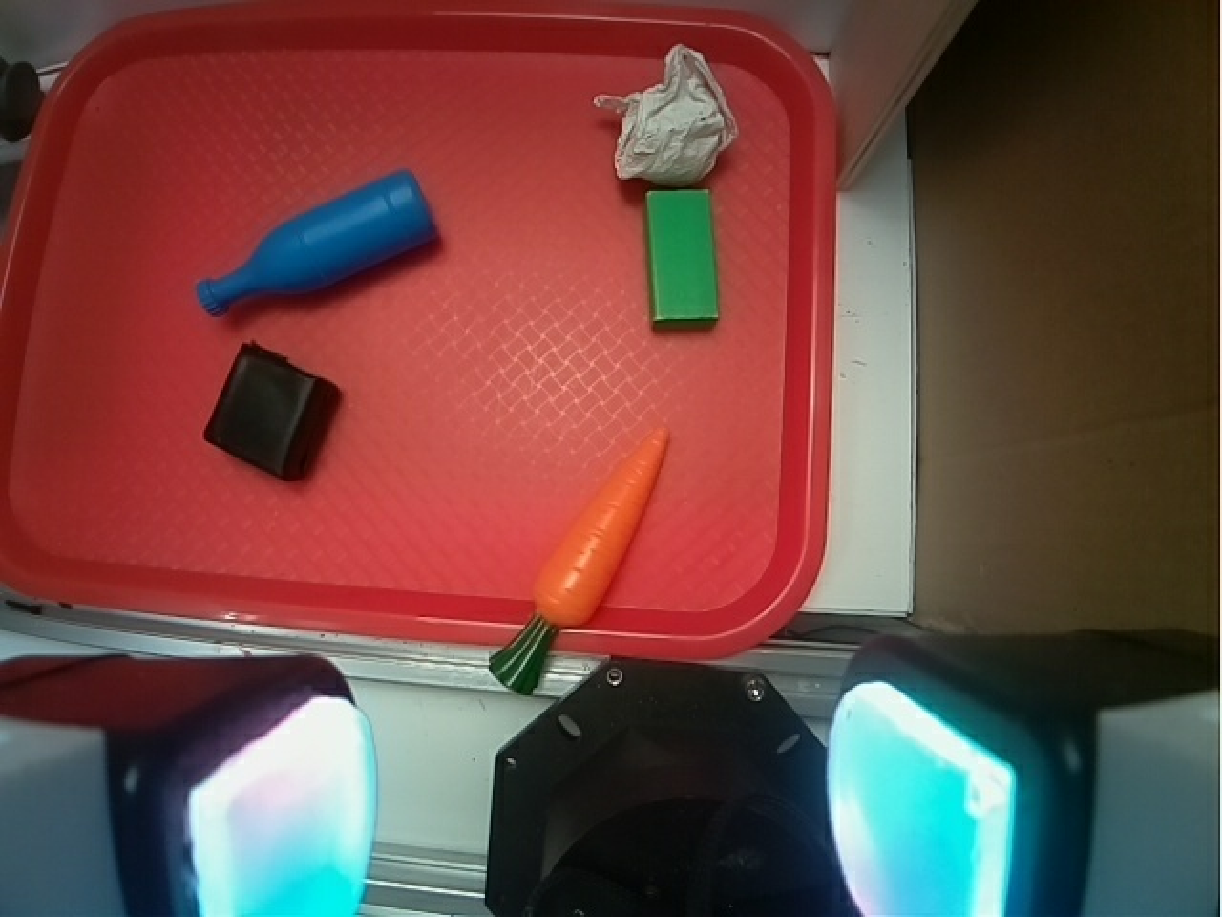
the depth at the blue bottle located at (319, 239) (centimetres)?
~27.9 cm
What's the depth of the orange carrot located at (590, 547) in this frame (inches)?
~10.8 in
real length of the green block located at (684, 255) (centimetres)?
~6.4 cm
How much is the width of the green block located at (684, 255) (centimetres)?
~3.2 cm
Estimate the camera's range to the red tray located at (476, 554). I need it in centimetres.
~29.3 cm
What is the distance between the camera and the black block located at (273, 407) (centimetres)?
~27.5 cm
